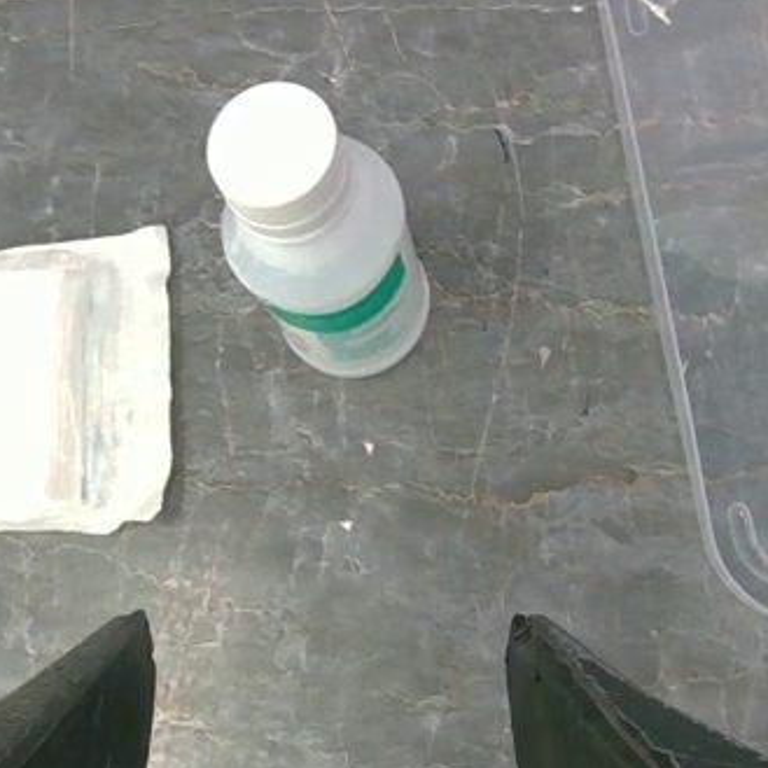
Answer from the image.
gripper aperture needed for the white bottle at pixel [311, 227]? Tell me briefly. In reality, the white bottle at pixel [311, 227] is 0.043 meters wide.
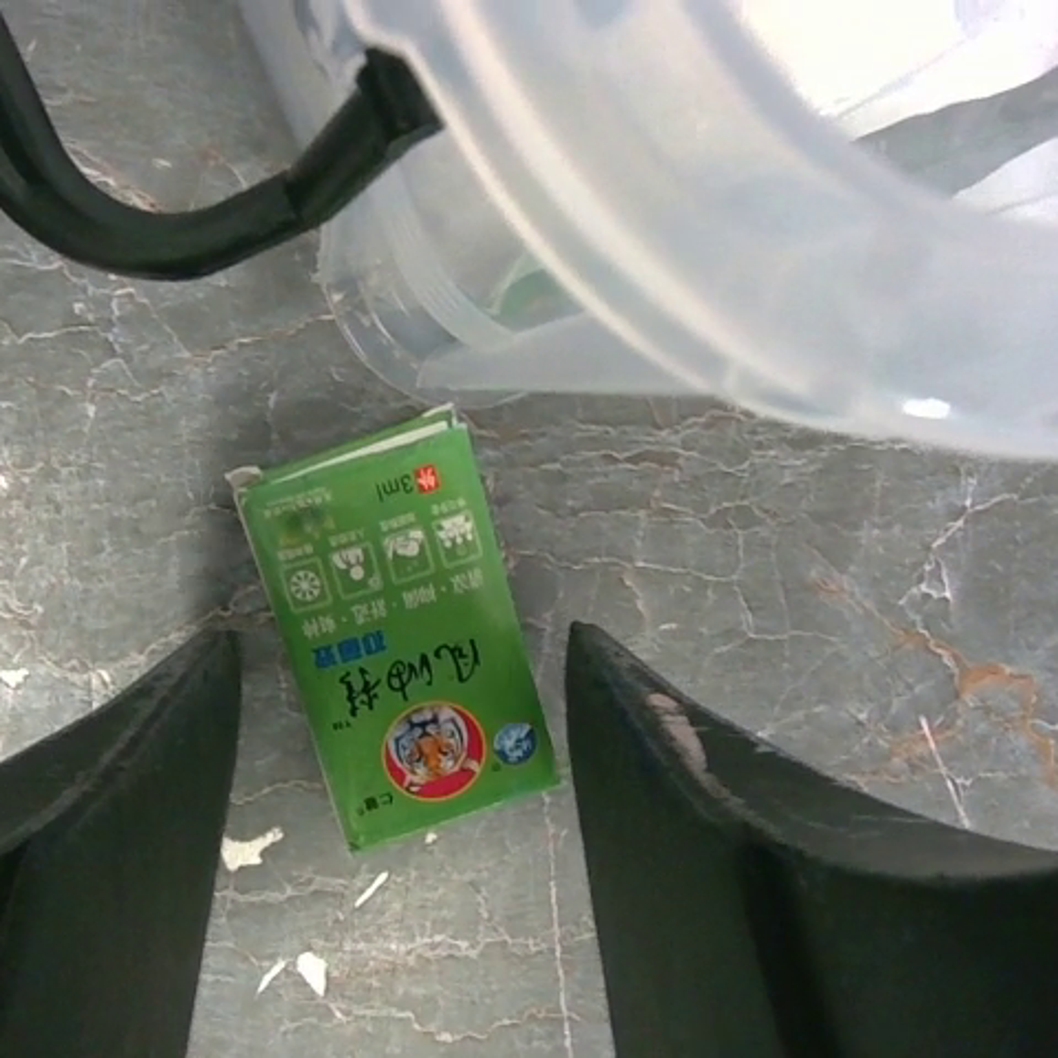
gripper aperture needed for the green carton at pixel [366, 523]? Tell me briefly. In reality, the green carton at pixel [366, 523] is 0.033 meters wide.
